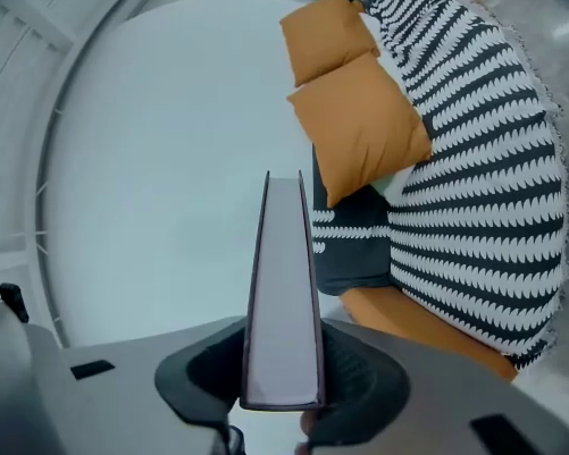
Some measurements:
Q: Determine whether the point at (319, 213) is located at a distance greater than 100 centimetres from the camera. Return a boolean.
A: false
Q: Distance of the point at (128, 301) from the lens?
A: 74.3 centimetres
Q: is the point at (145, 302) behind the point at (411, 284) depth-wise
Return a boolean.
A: true
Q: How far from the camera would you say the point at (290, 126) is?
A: 76.0 centimetres
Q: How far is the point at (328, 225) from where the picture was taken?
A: 70.9 centimetres
